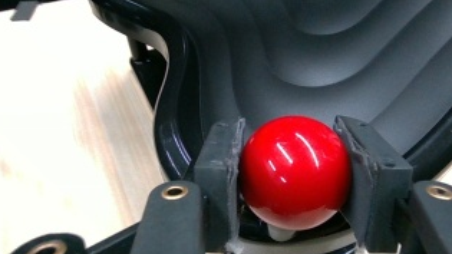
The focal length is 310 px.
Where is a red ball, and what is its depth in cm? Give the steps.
Position in the image: (296, 170)
Opposite edges: (296, 116), (296, 230)
Size in pixels = 230 - 116 = 114 px
Real size: about 3.2 cm
Distance from the camera = focal length * real size / size in pixels = 310 * 3.2 / 114 = 8.7 cm
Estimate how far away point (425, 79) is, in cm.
14.0
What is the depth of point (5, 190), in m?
0.228
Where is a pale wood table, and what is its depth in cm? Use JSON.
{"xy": [49, 116], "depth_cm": 27.6}
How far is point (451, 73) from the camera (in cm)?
13.6
